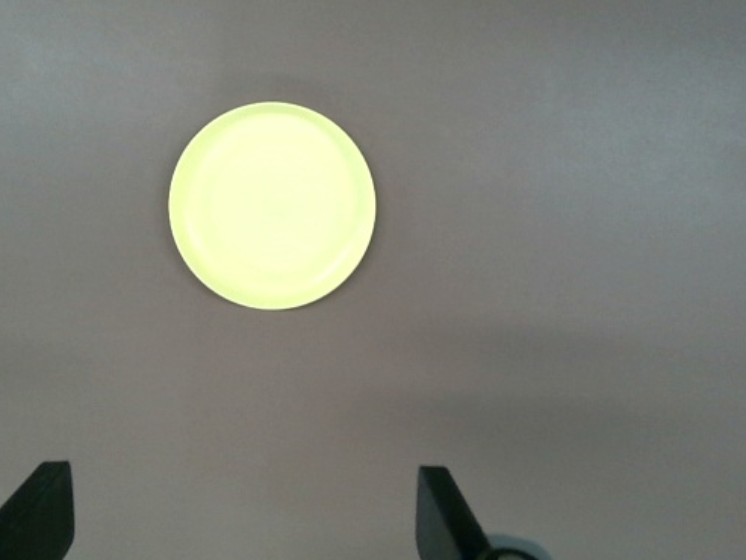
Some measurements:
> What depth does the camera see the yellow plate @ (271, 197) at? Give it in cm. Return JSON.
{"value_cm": 53.5}
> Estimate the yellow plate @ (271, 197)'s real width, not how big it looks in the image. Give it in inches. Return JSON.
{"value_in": 7.3}
